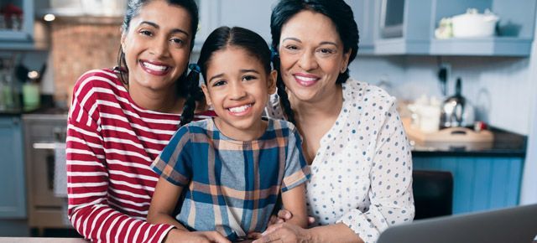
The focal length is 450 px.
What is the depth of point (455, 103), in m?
2.621
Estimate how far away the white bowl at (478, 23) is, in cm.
232.2
